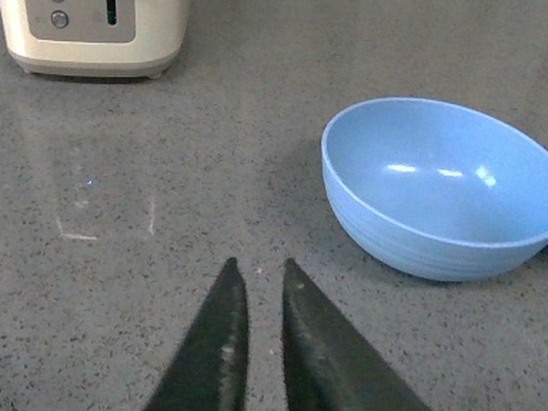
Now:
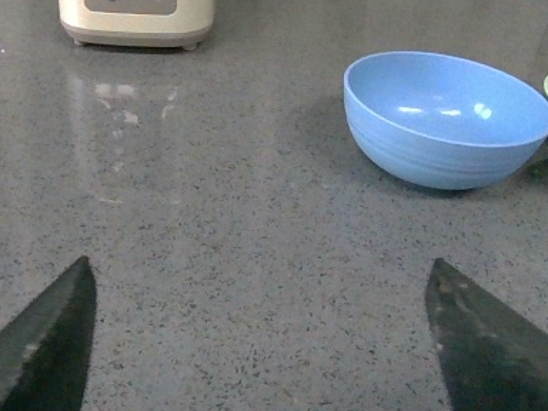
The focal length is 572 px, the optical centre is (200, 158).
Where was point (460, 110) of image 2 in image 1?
[460, 171]
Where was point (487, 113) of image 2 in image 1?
[491, 180]
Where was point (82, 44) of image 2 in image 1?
[32, 74]
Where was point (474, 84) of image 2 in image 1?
[477, 142]
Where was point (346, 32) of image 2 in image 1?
[333, 49]
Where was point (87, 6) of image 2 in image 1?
[34, 34]
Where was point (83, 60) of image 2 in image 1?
[32, 93]
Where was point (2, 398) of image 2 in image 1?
on the gripper
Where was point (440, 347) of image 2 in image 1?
on the gripper
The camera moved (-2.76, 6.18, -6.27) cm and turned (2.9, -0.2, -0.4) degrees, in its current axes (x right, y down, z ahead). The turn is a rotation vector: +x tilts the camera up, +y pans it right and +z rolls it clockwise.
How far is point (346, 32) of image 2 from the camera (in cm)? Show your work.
Same point in image 1: (333, 49)
Lens distortion: small
Corrected for the turn = (333, 49) rotated by (-2.9, 0.2, 0.4) degrees = (335, 80)
Parallax in y = 80 - 32 = 48 px
Pixels from centre = 80 - 158 = -78 px
Depth = (focal length * move down - pixels from centre * move ahead) / parallax = (572 * 6.18 - (-78) * (-6.27)) / 48 = (3534.96 - 489.06) / 48 = 3045.9 / 48 = 63.5 cm
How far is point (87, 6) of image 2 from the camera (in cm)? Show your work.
Same point in image 1: (34, 34)
Lens distortion: small
Corrected for the turn = (34, 34) rotated by (-2.9, 0.2, 0.4) degrees = (39, 63)
Parallax in y = 63 - 6 = 57 px
Pixels from centre = 63 - 158 = -95 px
Depth = (focal length * move down - pixels from centre * move ahead) / parallax = (572 * 6.18 - (-95) * (-6.27)) / 57 = (3534.96 - 595.65) / 57 = 2939.31 / 57 = 51.6 cm
